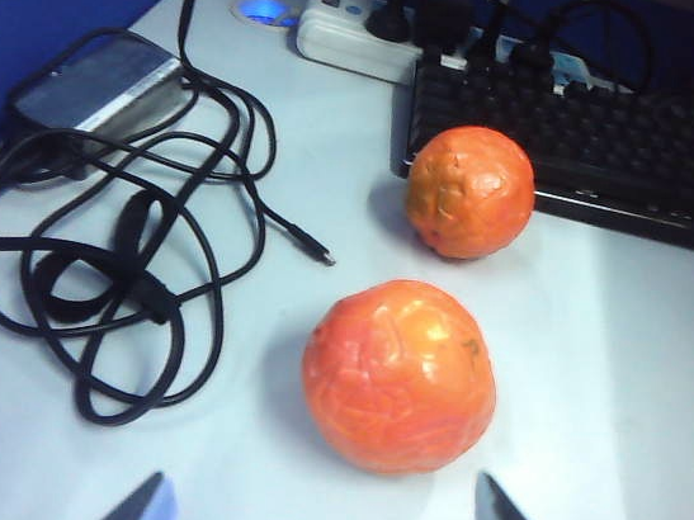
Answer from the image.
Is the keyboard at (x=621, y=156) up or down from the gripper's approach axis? down
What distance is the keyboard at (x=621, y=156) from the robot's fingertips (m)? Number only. 0.387
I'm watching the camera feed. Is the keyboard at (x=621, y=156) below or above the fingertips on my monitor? above
